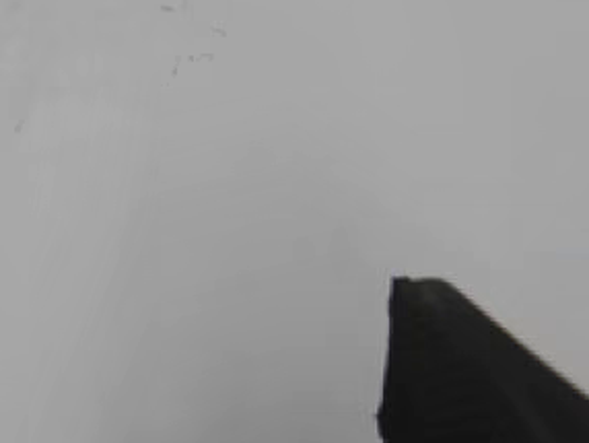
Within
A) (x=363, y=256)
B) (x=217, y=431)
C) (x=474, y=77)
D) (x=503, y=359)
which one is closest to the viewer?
(x=503, y=359)

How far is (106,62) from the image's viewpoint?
17.29 inches

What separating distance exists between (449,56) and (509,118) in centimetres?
4.0

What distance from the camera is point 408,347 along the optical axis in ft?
0.375

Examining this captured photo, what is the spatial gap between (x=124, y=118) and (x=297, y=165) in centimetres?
7.6

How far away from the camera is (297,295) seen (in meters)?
0.391

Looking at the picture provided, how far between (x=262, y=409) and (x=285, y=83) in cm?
15.0

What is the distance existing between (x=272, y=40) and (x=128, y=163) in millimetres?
95

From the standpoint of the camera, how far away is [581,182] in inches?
17.17

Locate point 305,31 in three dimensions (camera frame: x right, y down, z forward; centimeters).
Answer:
(0.5, -8.7, 46.3)

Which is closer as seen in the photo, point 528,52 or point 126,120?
point 126,120

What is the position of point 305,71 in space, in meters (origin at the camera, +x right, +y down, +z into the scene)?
(0.005, -0.067, 0.450)

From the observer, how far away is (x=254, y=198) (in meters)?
0.411

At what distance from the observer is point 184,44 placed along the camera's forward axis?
0.451 meters

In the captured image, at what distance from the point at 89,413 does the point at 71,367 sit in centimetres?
1.8

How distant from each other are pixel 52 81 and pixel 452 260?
0.184 m

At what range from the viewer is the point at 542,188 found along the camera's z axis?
432 mm

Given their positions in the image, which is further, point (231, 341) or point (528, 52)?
point (528, 52)

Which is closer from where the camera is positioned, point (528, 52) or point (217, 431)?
point (217, 431)

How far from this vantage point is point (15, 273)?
0.379 meters

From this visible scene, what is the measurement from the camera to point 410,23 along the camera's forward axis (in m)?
0.473

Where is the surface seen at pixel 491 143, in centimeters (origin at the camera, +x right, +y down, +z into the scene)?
(8.2, -3.4, 44.2)

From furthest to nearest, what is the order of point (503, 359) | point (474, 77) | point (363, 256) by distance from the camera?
point (474, 77) → point (363, 256) → point (503, 359)
